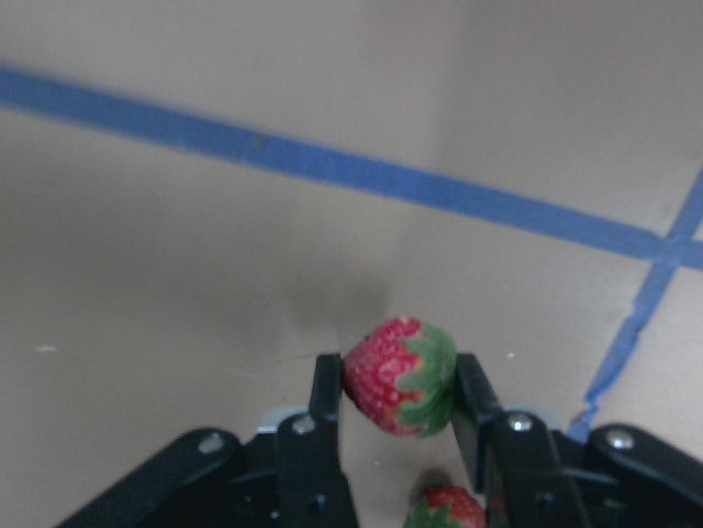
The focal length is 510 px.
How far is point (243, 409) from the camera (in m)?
0.162
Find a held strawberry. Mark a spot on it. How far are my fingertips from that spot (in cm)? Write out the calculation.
Where the fingertips would meet: pixel (397, 386), depth: about 15.9 cm
Held strawberry: pixel (400, 375), depth: about 13.2 cm
Ahead = object depth - fingertip depth = 13.2 - 15.9 = -2.7 cm
Right of the fingertips: about -0.1 cm
Down from the fingertips: about -0.9 cm
Distance = sqrt(ahead^2 + right^2 + down^2) = sqrt((-2.7)^2 + (-0.1)^2 + (-0.9)^2) = 2.8 cm
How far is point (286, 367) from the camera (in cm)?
15.7
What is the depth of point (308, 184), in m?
0.136
